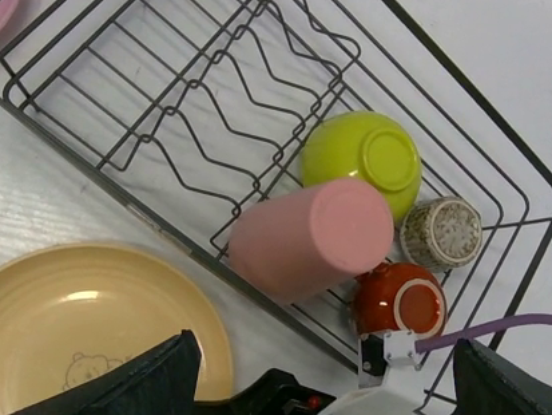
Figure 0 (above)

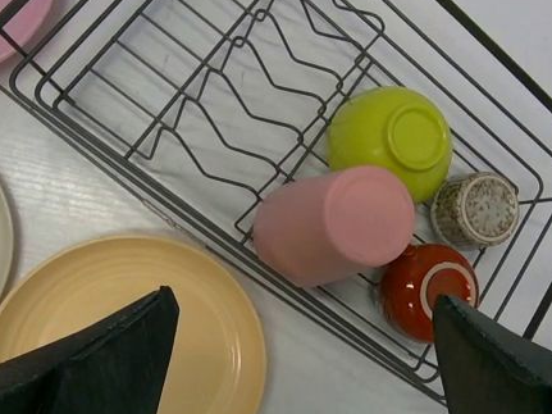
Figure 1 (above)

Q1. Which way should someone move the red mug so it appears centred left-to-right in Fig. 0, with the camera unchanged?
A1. left

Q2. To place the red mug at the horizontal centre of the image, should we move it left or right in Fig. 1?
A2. left

